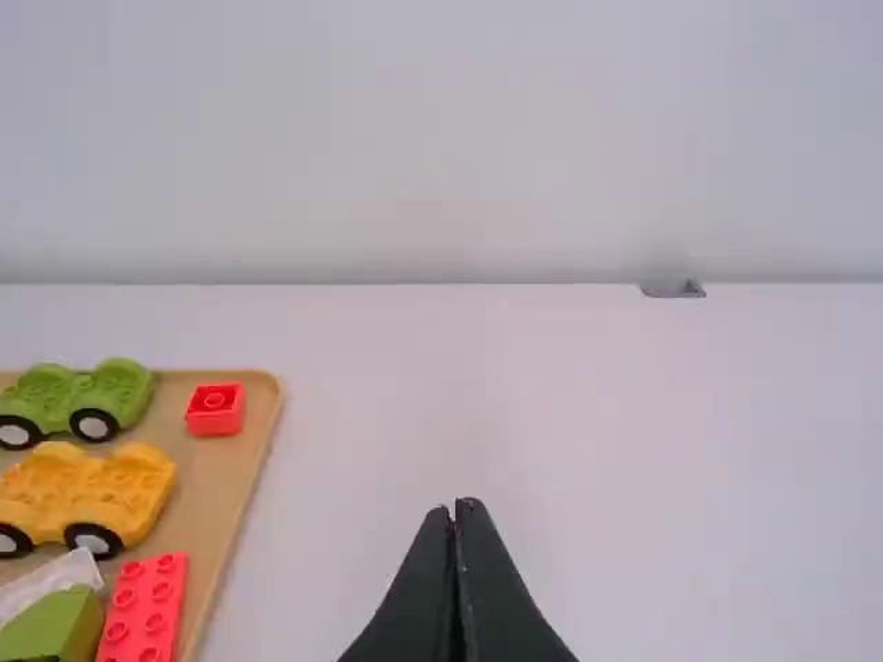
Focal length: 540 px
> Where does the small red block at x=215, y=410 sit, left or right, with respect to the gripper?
Left
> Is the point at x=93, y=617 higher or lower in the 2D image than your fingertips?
Lower
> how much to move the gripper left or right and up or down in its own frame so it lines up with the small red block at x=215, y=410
Left by 6.3 inches; down by 5.2 inches
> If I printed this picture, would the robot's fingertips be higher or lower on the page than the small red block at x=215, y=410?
Lower
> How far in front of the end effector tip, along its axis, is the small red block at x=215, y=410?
Roughly 9.2 inches
